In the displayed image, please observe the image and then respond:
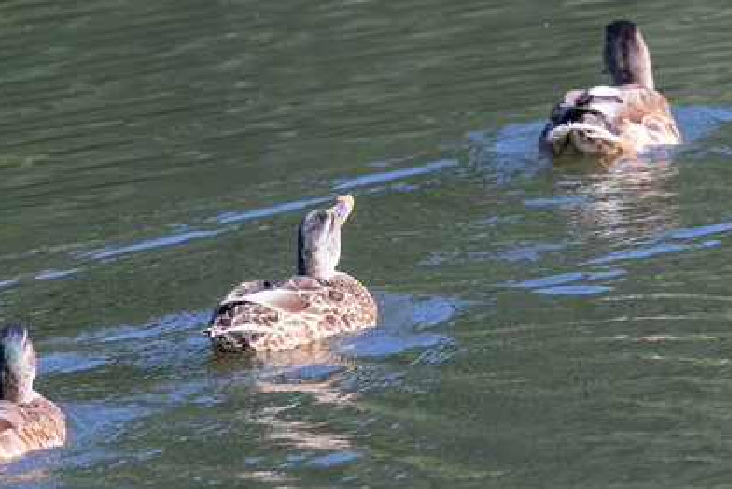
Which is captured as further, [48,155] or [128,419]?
[48,155]

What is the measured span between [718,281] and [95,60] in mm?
18786

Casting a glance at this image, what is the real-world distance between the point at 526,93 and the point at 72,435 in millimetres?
13932

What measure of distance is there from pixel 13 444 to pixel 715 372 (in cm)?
334

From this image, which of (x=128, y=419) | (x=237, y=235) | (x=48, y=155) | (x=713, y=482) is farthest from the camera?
(x=48, y=155)

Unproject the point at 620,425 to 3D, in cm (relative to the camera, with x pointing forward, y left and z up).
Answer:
(1626, -113, -80)

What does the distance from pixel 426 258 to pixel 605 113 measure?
4.54 m

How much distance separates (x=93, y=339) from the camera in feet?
68.7

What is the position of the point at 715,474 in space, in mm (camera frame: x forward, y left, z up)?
(15028, -1431, -940)

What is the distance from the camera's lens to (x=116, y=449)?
56.7 ft

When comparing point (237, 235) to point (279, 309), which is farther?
point (237, 235)

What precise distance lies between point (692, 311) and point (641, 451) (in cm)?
358

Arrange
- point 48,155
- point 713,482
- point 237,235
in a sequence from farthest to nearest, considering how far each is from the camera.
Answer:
1. point 48,155
2. point 237,235
3. point 713,482

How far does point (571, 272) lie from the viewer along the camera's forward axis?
20934mm

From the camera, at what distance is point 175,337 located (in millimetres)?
20801

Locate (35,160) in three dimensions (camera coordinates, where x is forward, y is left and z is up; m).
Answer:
(30.74, 2.77, 0.70)

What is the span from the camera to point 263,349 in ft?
64.8

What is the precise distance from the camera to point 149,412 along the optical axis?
59.3ft

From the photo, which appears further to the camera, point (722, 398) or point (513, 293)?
point (513, 293)

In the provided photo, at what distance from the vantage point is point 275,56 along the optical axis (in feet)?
119

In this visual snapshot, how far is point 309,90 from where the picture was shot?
33406 mm

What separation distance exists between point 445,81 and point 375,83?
0.67m

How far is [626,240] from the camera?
72.2 ft
